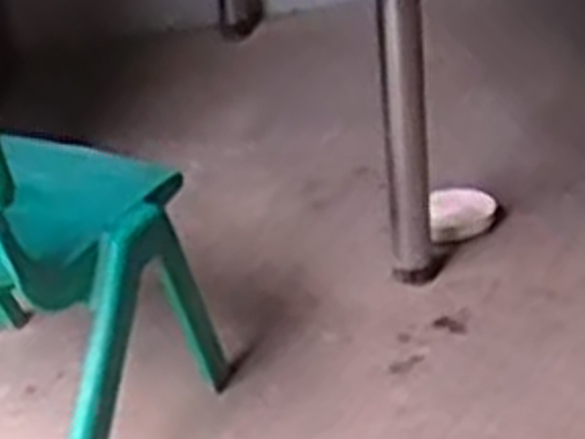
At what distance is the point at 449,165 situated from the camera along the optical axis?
1829 millimetres

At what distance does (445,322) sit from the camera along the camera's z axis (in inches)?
62.85

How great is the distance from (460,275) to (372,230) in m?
0.175

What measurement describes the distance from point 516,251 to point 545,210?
0.267ft

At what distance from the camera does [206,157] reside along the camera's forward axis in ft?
6.887

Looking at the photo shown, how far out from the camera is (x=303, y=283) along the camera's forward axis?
5.603 ft

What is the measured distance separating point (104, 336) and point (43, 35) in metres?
1.134

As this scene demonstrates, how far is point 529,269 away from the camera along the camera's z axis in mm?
1673

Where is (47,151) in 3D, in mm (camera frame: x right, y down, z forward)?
(-257, -71, 1447)

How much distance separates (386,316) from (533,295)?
0.576 feet

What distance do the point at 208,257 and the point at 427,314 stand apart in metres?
0.296

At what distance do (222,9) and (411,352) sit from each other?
1.072 meters

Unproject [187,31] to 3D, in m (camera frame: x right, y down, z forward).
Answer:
(-0.183, -0.327, 2.423)

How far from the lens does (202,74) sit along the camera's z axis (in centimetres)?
229.0

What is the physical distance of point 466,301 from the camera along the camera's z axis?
162.7cm

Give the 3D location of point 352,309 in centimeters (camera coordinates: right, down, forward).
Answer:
(7.2, 10.9, 163.5)

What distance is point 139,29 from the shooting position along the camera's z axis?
2402 mm

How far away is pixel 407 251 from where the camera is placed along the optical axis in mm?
1650
